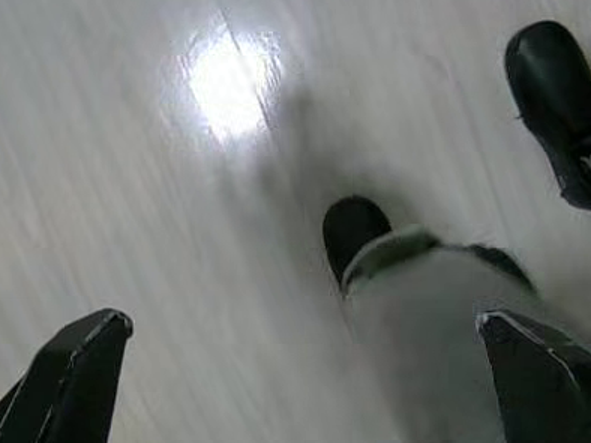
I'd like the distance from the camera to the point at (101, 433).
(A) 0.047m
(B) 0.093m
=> (B)
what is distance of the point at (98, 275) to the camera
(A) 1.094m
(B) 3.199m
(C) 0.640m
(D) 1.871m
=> (C)
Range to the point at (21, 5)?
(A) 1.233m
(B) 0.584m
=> (B)
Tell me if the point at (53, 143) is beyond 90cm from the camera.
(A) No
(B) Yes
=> (A)
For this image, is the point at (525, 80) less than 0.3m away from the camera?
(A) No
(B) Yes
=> (A)
